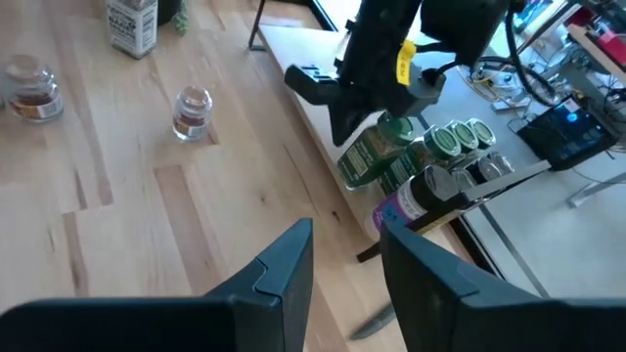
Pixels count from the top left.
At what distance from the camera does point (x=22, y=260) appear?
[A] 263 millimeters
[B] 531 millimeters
[A]
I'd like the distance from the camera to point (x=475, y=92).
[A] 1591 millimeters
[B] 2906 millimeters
[B]
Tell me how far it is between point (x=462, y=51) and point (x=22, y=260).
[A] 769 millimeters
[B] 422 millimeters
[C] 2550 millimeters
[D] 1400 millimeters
[B]
